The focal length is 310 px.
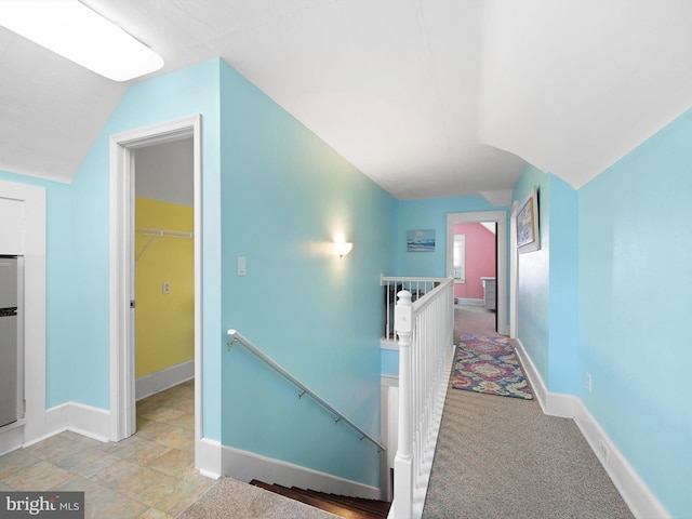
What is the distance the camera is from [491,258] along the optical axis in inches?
355

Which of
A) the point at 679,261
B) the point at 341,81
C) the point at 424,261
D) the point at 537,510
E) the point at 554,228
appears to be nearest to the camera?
the point at 679,261

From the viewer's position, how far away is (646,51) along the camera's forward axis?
1.10m

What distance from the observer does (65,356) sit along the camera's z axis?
2.20 metres

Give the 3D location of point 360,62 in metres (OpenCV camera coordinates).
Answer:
(0.08, -1.14, 1.79)

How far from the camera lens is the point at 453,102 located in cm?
223

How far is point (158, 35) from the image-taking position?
1.58 m

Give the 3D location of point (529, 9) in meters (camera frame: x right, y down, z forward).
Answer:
(0.74, -1.00, 1.25)

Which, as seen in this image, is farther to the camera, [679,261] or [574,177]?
[574,177]

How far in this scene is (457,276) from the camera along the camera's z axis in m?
9.24

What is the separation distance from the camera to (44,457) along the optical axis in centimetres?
189

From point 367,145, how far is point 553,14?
79.1 inches

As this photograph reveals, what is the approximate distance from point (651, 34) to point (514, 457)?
2.21 meters

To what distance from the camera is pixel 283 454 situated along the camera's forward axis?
2252mm

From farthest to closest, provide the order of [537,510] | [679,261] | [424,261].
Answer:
[424,261], [537,510], [679,261]

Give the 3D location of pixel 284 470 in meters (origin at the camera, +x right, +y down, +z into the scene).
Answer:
(-0.43, 1.50, 2.20)

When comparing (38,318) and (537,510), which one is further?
(38,318)

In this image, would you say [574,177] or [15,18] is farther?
[574,177]

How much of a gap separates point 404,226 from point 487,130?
10.6 ft

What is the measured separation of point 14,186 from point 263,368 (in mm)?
1929

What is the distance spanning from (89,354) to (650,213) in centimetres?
339

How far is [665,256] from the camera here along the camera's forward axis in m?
1.35

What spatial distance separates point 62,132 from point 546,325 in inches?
149
